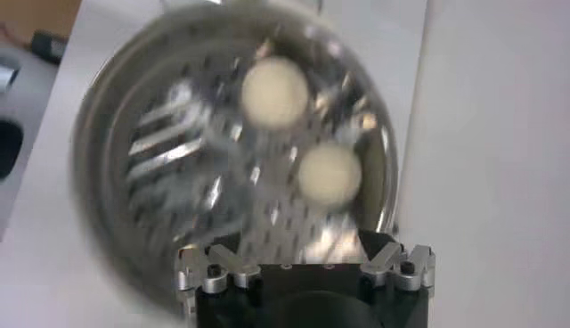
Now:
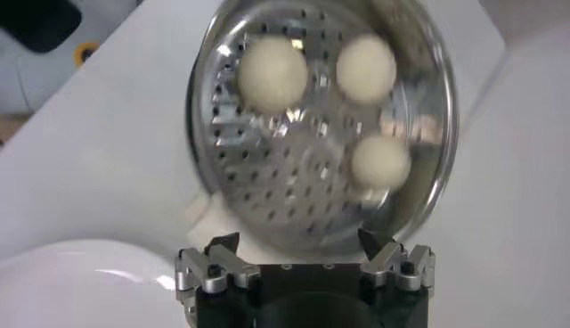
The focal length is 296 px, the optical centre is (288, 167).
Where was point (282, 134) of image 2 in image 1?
[216, 201]
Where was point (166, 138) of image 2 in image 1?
hidden
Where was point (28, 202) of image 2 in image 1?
out of view
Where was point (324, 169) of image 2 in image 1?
[274, 211]
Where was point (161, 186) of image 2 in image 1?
hidden
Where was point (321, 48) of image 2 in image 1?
[221, 95]
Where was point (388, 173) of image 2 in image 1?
[336, 189]
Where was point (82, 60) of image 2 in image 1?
hidden
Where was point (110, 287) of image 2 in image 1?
out of view
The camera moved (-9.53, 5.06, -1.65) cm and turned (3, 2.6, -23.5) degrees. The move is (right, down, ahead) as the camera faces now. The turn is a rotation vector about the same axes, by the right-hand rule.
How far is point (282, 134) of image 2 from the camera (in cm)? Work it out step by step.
Match in image 1: (216, 201)
Lens distortion: small
With the camera's turn undone = (216, 201) rotated by (-3, -2.6, 23.5) degrees = (191, 182)
Shift in x = 191 - 282 = -91 px
Pixels from centre = 191 - 288 = -97 px
Depth = (focal length · move right - pixels from centre · move ahead) / shift = (296 · (-9.53) - (-97) · (-1.65)) / (-91) = (-2820.88 - 160.05) / (-91) = -2980.93 / (-91) = 32.8 cm
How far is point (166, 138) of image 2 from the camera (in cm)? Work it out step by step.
Match in image 1: hidden, so can't triangulate
Depth ≈ 42.8 cm
